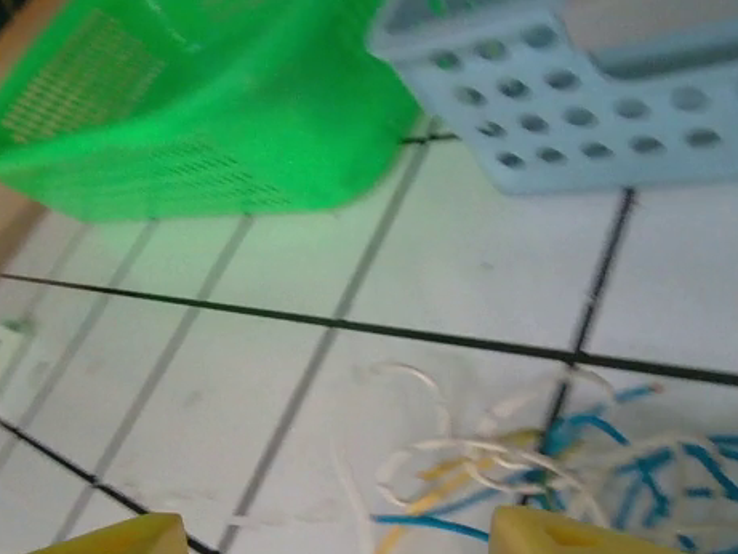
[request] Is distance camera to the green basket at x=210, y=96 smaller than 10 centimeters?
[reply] nope
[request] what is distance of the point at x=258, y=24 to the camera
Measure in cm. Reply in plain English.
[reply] The point at x=258, y=24 sits 48.8 centimeters from the camera.
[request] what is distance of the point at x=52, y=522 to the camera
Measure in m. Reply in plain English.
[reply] The point at x=52, y=522 is at a depth of 0.282 meters.
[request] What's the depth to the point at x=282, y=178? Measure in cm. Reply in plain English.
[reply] In camera coordinates, the point at x=282, y=178 has a depth of 27.5 centimeters.
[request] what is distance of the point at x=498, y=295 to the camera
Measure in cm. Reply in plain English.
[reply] The depth of the point at x=498, y=295 is 22.2 centimeters.
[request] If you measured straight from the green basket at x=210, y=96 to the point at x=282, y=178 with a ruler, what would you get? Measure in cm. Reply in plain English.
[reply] The actual distance between the green basket at x=210, y=96 and the point at x=282, y=178 is close to 6.8 centimeters.
